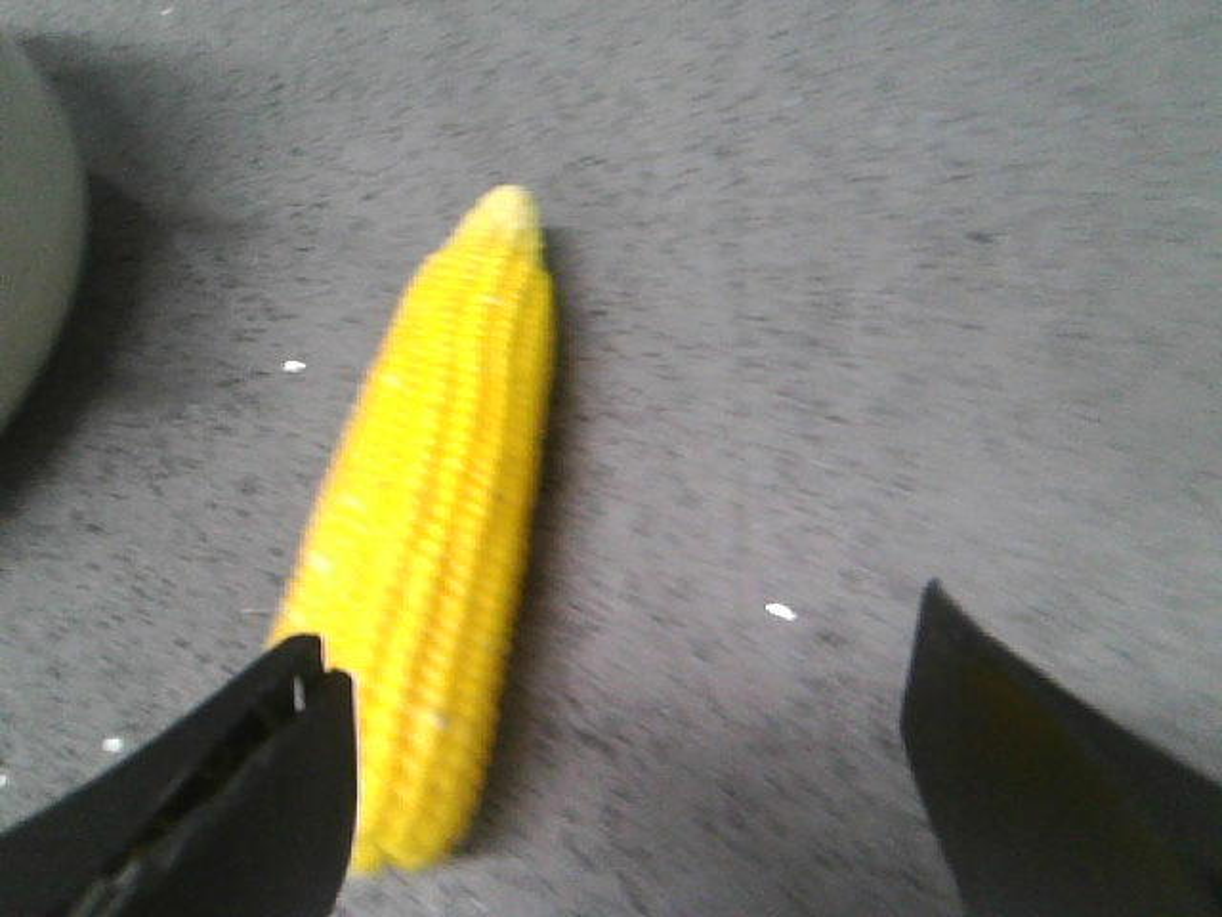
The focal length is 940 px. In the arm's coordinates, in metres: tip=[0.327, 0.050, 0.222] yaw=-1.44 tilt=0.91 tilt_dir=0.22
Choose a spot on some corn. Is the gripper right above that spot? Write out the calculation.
Corn: pixel (405, 581)
Where the gripper would land: (693, 837)
Offset right in the image ≈ -0.056 m
Offset up in the image ≈ 0.046 m
Image right, in the arm's axes = (cos(yaw), sin(yaw)) = (cos(-1.44), sin(-1.44)) = (0.130, -0.991)
Image up, in the arm's axes = (-sin(yaw), cos(yaw)) = (0.991, 0.130)
Move = offset right · image right + offset up · image up = -0.056 · (0.130, -0.991) + 0.046 · (0.991, 0.130) = (0.038, 0.061) m
Target = tip + move = (0.327, 0.050) + (0.038, 0.061) = (0.365, 0.111) m
Distance to move = √(0.038² + 0.061²) = 0.072 m
Lined up (within 0.02 m)? 0.072 ≥ 0.02, so no
